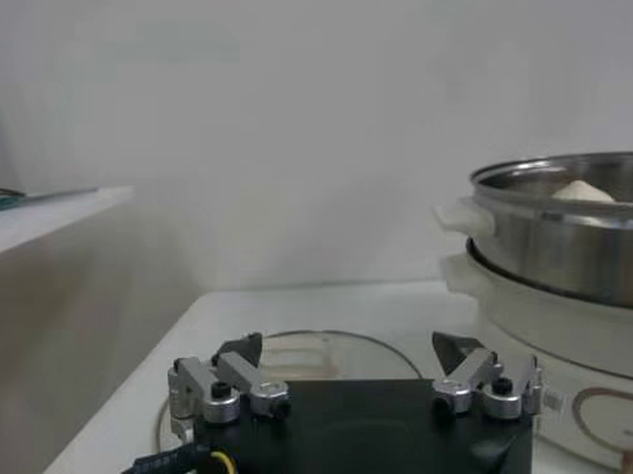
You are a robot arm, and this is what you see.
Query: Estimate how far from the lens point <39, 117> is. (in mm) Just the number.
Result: 703
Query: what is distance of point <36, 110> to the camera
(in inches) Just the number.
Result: 27.5
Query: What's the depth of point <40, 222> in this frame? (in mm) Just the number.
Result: 452
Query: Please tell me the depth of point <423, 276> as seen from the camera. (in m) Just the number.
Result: 0.733
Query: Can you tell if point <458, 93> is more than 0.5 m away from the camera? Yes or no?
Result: yes
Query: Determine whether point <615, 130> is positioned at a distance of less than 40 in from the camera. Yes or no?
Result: yes
